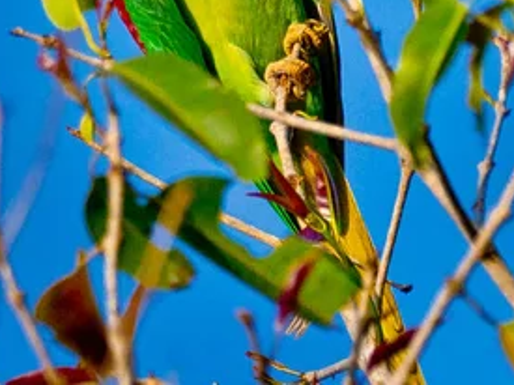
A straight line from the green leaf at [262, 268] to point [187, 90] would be 9.7 cm long.
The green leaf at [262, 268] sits 82.6 cm from the camera.
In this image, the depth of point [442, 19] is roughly 78.6 cm.
